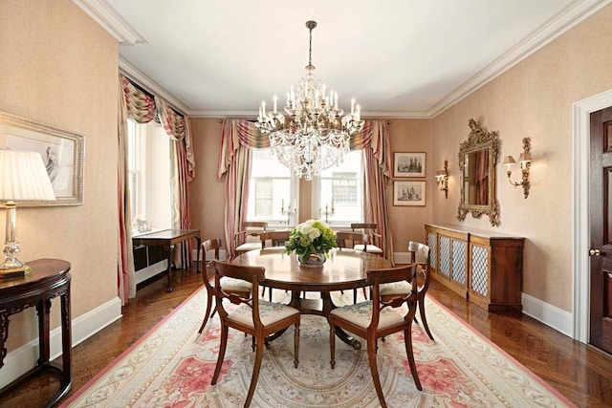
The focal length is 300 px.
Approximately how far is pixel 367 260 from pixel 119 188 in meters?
2.99

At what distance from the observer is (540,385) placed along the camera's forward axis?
2.04 meters

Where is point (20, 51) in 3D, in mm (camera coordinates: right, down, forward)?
(-1997, -1070, 2072)

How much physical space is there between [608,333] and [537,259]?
88cm

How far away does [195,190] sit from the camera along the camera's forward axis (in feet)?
19.1

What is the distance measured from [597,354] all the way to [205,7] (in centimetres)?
451

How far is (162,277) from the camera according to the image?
4.85 meters

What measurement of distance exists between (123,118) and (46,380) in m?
2.79

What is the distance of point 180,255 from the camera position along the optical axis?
207 inches

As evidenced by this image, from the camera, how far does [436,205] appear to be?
5602mm

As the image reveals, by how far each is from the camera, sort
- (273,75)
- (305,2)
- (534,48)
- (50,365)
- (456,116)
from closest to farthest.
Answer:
(50,365) < (305,2) < (534,48) < (273,75) < (456,116)

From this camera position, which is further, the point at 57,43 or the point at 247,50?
the point at 247,50

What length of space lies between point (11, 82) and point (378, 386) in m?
3.13

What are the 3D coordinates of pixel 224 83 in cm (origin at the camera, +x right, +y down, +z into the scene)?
(-122, -180, 442)

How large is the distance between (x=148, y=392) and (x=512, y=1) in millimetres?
4182

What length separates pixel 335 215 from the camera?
5.89m

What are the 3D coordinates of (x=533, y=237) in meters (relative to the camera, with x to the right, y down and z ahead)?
(2.51, 0.37, 3.27)

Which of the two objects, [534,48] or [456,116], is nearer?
[534,48]

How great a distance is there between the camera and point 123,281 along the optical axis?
357 centimetres

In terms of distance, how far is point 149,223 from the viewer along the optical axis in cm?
516

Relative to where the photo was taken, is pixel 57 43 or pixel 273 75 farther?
pixel 273 75

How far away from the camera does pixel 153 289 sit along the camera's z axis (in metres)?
4.20

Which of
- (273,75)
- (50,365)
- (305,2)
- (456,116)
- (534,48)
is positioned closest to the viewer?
(50,365)
